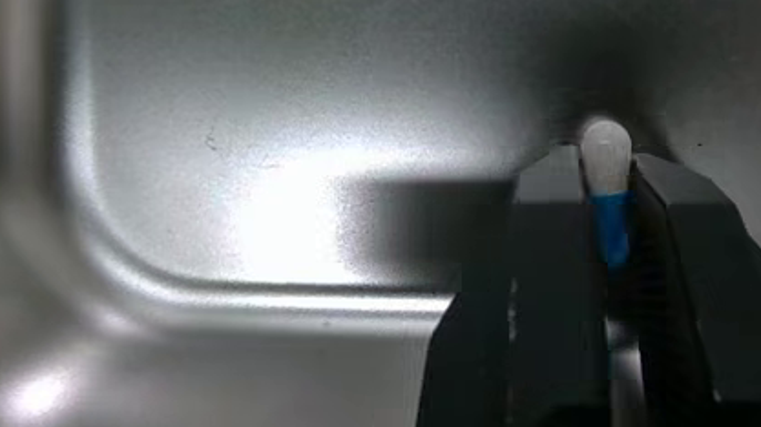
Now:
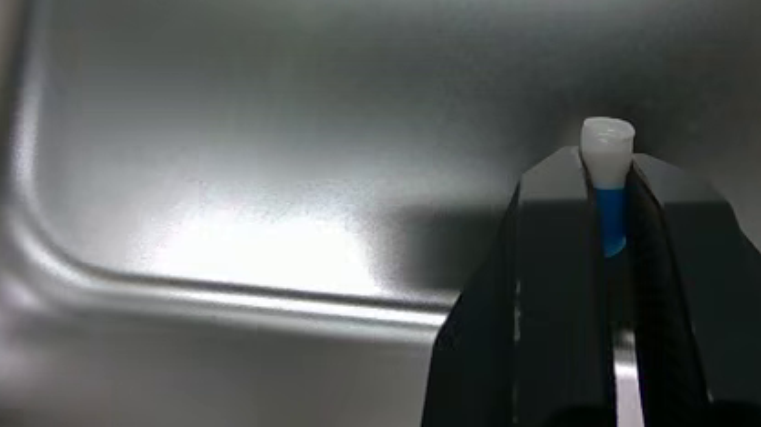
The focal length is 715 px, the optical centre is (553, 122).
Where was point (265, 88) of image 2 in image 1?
[353, 57]
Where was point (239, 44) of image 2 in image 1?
[317, 8]
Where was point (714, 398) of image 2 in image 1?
on the gripper
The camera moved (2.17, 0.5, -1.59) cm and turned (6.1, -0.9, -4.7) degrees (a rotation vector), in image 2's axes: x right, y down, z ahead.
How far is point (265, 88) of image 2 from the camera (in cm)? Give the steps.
In image 1: (353, 57)
Lens distortion: small
Without the rotation = (353, 57) rotated by (-6.1, 0.9, 4.7) degrees = (369, 118)
Parallax in x = 369 − 265 = 104 px
Pixels from centre = 369 − 553 = -184 px
Depth = (focal length × move right − pixels from centre × move ahead) / parallax = (715 × 2.17 − (-184) × (-1.59)) / 104 = (1551.55 − 292.56) / 104 = 1258.99 / 104 = 12.1 cm
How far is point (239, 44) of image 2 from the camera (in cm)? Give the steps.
In image 1: (317, 8)
Lens distortion: small
Without the rotation = (317, 8) rotated by (-6.1, 0.9, 4.7) degrees = (339, 67)
Parallax in x = 339 − 239 = 100 px
Pixels from centre = 339 − 553 = -214 px
Depth = (focal length × move right − pixels from centre × move ahead) / parallax = (715 × 2.17 − (-214) × (-1.59)) / 100 = (1551.55 − 340.26) / 100 = 1211.29 / 100 = 12.1 cm
